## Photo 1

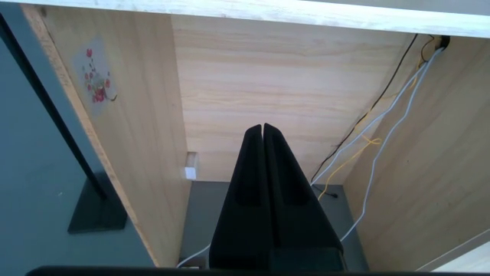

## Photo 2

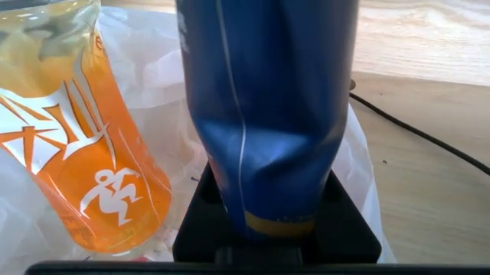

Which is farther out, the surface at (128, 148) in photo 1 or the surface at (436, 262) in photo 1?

Between the surface at (128, 148) in photo 1 and the surface at (436, 262) in photo 1, the more distant from the lens is the surface at (436, 262) in photo 1.

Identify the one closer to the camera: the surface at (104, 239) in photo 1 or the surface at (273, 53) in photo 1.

Looking at the surface at (104, 239) in photo 1 and the surface at (273, 53) in photo 1, what sits nearer the lens is the surface at (273, 53) in photo 1.

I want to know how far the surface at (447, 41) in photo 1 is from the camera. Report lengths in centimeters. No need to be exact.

Measured from the camera, the surface at (447, 41) in photo 1 is 68 cm away.

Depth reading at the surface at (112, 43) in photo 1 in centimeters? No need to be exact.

Looking through the camera, the surface at (112, 43) in photo 1 is about 37 cm away.

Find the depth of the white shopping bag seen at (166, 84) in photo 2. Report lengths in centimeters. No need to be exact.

Along the camera's viewing axis, the white shopping bag seen at (166, 84) in photo 2 is 21 cm out.

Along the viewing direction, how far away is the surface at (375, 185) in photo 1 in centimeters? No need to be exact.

The surface at (375, 185) in photo 1 is at a depth of 95 cm.

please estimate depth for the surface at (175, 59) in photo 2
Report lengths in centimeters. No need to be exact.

From where the picture was taken, the surface at (175, 59) in photo 2 is about 20 cm away.

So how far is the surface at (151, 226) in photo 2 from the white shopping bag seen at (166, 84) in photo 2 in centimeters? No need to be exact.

Measured in 3D, the distance from the surface at (151, 226) in photo 2 to the white shopping bag seen at (166, 84) in photo 2 is 11 cm.

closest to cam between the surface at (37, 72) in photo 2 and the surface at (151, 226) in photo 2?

Of the surface at (37, 72) in photo 2 and the surface at (151, 226) in photo 2, the shallower in depth is the surface at (37, 72) in photo 2.

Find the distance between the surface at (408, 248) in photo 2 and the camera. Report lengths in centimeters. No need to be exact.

The surface at (408, 248) in photo 2 lies at roughly 17 cm from the camera.

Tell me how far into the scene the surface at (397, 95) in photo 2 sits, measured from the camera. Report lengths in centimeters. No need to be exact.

The surface at (397, 95) in photo 2 sits 30 cm from the camera.

